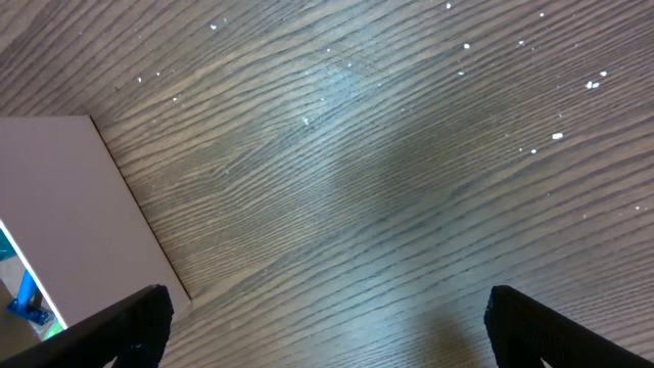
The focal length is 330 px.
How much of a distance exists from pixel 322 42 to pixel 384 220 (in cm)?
14.1

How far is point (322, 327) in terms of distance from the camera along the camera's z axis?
28.9 centimetres

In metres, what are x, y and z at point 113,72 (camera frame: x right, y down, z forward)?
(-0.171, -0.090, 0.268)

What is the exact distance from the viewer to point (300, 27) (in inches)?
9.41

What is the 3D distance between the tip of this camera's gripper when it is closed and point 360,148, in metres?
0.170

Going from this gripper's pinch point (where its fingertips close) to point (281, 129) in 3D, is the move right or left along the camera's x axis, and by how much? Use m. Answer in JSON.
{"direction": "left", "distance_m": 0.033}

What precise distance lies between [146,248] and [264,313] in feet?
0.379

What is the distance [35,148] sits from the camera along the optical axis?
225 mm

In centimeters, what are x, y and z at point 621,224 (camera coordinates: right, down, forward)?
(21.2, 3.0, 23.4)

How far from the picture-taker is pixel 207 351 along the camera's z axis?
0.314m

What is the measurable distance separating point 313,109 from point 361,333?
0.192m

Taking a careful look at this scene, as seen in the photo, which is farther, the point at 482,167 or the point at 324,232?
the point at 324,232

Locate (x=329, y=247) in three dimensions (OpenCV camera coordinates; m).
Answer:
(0.005, 0.053, 0.272)

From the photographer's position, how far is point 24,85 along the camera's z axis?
11.15 inches

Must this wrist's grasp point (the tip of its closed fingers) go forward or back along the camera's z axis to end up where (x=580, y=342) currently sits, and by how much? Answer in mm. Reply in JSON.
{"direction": "back", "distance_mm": 34}

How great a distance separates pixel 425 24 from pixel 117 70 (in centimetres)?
24.2

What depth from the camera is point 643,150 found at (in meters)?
0.223

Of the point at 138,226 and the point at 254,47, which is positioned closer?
the point at 254,47

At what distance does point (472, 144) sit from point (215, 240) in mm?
222

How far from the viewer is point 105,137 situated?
0.282m

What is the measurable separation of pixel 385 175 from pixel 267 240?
0.113 metres

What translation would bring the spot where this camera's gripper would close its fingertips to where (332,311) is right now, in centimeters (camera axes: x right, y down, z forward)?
(0.8, 7.6, 18.9)

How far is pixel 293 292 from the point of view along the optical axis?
0.939ft

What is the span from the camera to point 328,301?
28.3cm
